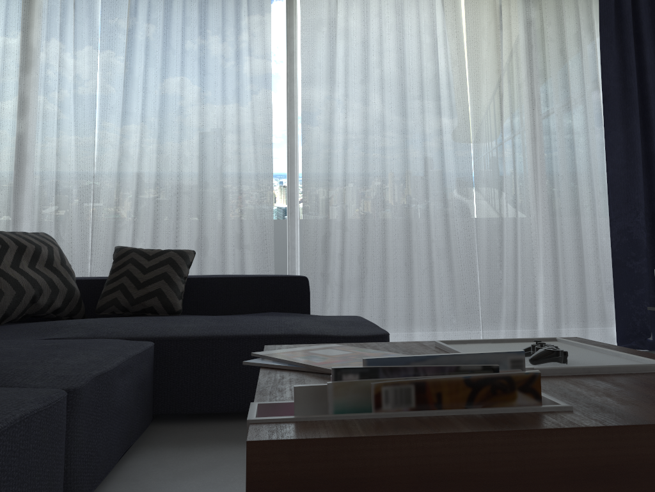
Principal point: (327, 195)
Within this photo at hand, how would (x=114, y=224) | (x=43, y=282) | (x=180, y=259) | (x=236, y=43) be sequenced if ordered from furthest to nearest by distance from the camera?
(x=236, y=43) → (x=114, y=224) → (x=180, y=259) → (x=43, y=282)

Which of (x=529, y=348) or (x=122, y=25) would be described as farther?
(x=122, y=25)

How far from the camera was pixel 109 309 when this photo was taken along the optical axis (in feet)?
8.53

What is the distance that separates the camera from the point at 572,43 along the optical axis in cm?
389

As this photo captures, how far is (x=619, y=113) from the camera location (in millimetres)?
3817

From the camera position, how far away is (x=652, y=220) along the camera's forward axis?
3.75m

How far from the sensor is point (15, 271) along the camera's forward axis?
2.43 metres

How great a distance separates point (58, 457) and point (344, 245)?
254cm

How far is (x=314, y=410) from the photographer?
70cm

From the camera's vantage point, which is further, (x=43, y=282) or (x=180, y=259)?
(x=180, y=259)

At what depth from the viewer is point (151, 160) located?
3599mm

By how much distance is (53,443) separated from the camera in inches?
40.9

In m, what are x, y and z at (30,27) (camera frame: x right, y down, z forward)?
(-1.88, -1.06, 3.58)

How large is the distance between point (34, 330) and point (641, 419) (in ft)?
6.83

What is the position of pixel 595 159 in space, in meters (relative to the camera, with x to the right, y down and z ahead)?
(1.80, -0.24, 3.80)

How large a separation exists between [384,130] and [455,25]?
0.88 metres

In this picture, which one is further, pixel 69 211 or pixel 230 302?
pixel 69 211

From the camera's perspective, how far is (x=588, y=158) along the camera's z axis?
3.75 metres

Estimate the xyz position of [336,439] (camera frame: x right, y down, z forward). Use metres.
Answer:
(0.01, 0.26, 0.61)

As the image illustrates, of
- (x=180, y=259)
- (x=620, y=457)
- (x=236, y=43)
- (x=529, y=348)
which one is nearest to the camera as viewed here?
(x=620, y=457)

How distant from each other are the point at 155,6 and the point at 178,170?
44.3 inches

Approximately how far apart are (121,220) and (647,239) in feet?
11.2

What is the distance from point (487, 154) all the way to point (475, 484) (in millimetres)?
3309
